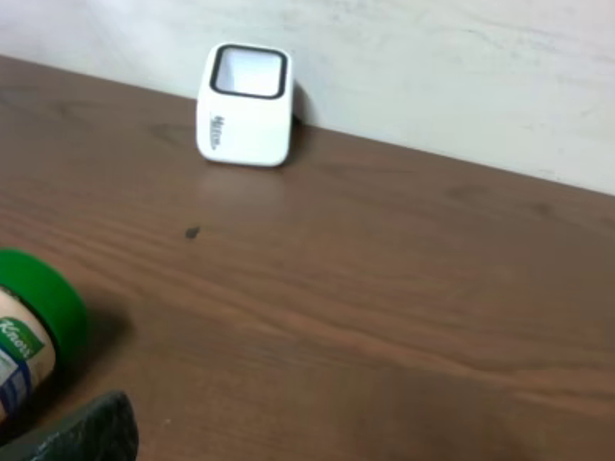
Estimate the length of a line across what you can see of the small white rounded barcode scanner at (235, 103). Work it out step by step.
Physical size ≈ 8.6 cm
Edges: (197, 99), (291, 109)
Size in pixels = √((291 - 197)² + (109 - 99)²) = 95 px
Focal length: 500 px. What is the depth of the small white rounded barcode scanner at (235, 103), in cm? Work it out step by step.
Distance from the camera = focal length × physical size / size in pixels = 500 × 8.6 / 95 = 45.3 cm
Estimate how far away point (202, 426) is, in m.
0.256
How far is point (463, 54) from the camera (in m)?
0.527
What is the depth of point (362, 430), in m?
0.269
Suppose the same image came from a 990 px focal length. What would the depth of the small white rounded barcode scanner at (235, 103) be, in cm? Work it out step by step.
Distance from the camera = focal length × physical size / size in pixels = 990 × 8.6 / 95 = 89.6 cm
